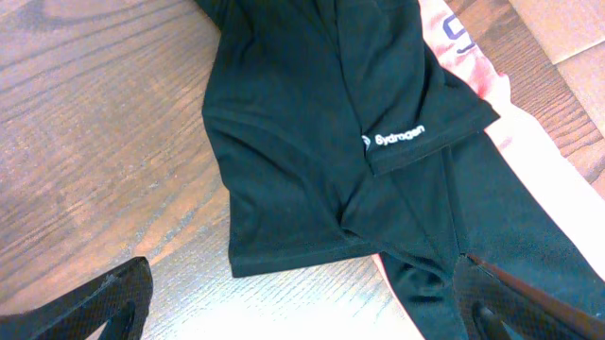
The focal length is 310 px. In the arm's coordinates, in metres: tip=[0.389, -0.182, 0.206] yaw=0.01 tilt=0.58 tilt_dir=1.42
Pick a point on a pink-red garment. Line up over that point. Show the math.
Pink-red garment: at (572, 203)
Where the gripper would land: (279, 234)
Gap right in the image ≈ 0.320 m
Gap up in the image ≈ 0.033 m
Image right, in the arm's axes = (cos(yaw), sin(yaw)) = (cos(0.01), sin(0.01)) = (1.000, 0.010)
Image up, in the arm's axes = (-sin(yaw), cos(yaw)) = (-0.010, 1.000)
Move = gap right · image right + gap up · image up = 0.320 · (1.000, 0.010) + 0.033 · (-0.010, 1.000) = (0.320, 0.036) m
Goal = tip + move = (0.389, -0.182) + (0.320, 0.036) = (0.709, -0.146) m
Length of the move = √(0.320² + 0.036²) = 0.322 m
Lined up before the move (within 0.02 m)? 0.322 ≥ 0.02, so no
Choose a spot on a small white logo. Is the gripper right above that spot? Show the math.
Small white logo: at (383, 141)
Where the gripper would land: (279, 234)
Gap right in the image ≈ 0.101 m
Gap up in the image ≈ 0.091 m
Image right, in the arm's axes = (cos(yaw), sin(yaw)) = (cos(0.01), sin(0.01)) = (1.000, 0.010)
Image up, in the arm's axes = (-sin(yaw), cos(yaw)) = (-0.010, 1.000)
Move = gap right · image right + gap up · image up = 0.101 · (1.000, 0.010) + 0.091 · (-0.010, 1.000) = (0.100, 0.092) m
Goal = tip + move = (0.389, -0.182) + (0.100, 0.092) = (0.489, -0.090) m
Length of the move = √(0.100² + 0.092²) = 0.136 m
Lined up (within 0.02 m)? 0.136 ≥ 0.02, so no
